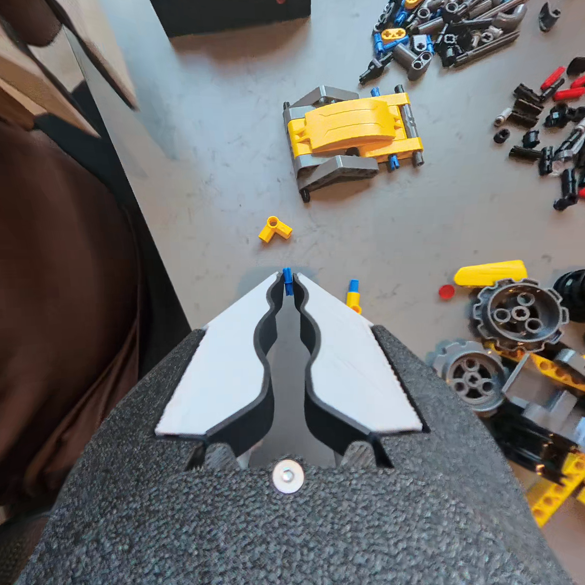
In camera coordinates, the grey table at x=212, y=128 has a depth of 0.19 meters.
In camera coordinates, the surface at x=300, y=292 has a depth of 0.12 meters.
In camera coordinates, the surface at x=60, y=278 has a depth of 0.19 meters.
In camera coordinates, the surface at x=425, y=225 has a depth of 0.17 meters.
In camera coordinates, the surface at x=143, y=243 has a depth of 0.27 meters.
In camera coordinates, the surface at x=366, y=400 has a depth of 0.07 meters.
